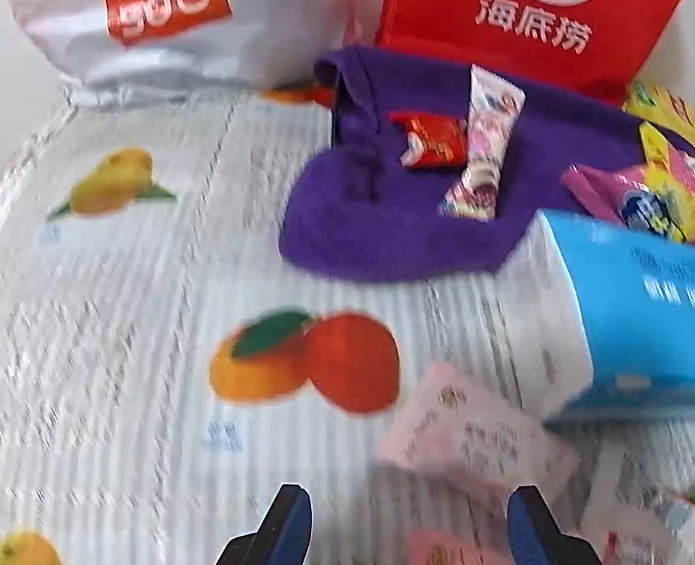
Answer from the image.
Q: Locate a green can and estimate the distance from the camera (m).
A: Not in this picture
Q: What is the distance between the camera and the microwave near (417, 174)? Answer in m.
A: Not in view
Q: which one closer to camera, the spot at pixel (164, 52) or the spot at pixel (593, 305)?
A: The spot at pixel (593, 305)
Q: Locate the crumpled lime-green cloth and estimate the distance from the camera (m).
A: Crumpled lime-green cloth not visible
Q: Locate a purple cloth and estimate the distance from the camera (m).
A: (387, 218), 0.210 m
